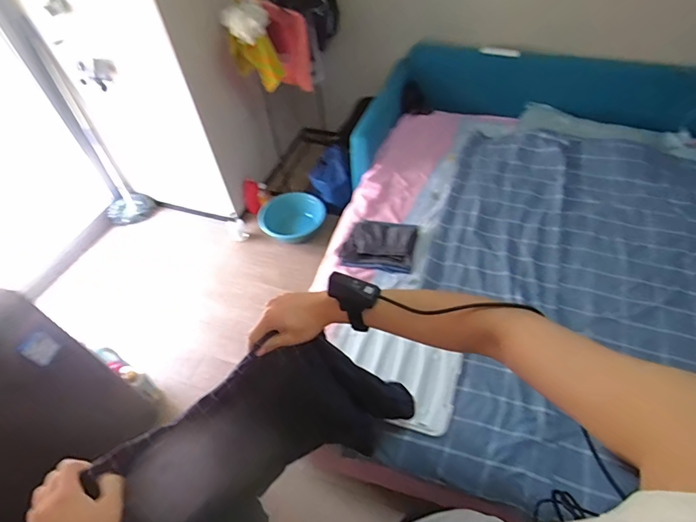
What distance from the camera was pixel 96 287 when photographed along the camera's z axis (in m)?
2.298

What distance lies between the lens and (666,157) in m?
1.533

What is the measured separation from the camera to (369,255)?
5.138 feet

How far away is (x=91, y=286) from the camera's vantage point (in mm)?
2288

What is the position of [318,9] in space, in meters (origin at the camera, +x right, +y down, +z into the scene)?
(-0.140, -1.182, 1.899)

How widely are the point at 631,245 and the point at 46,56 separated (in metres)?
2.556

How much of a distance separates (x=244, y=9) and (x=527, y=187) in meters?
1.349

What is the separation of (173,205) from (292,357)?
2.030 metres

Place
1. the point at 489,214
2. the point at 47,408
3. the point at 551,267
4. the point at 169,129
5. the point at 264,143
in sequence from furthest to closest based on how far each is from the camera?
the point at 264,143 > the point at 169,129 > the point at 489,214 > the point at 551,267 > the point at 47,408

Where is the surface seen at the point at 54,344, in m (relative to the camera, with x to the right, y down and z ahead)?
(-0.798, 0.226, 1.100)

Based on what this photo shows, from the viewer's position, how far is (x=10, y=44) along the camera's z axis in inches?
69.13

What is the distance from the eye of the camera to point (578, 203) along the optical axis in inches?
61.31

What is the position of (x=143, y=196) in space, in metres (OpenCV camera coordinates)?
(-1.205, -0.380, 2.388)

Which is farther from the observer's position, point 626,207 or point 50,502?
point 626,207

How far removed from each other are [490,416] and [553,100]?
1.421 metres

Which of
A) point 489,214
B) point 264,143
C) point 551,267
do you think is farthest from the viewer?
point 264,143

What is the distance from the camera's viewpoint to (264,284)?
202.7 cm

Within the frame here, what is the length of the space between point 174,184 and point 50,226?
2.180ft

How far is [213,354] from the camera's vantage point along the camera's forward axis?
185.8cm

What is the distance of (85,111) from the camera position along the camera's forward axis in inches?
80.12

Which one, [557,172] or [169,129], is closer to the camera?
[557,172]

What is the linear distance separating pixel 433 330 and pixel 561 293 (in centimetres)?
105.2
